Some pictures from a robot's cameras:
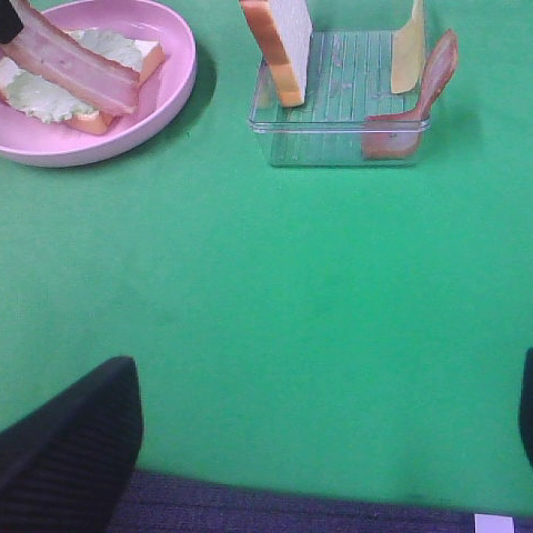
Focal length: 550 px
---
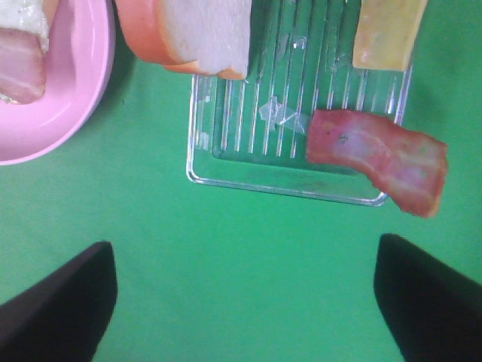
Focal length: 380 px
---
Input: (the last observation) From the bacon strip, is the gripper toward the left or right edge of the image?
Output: left
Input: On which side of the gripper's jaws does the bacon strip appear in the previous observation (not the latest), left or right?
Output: left
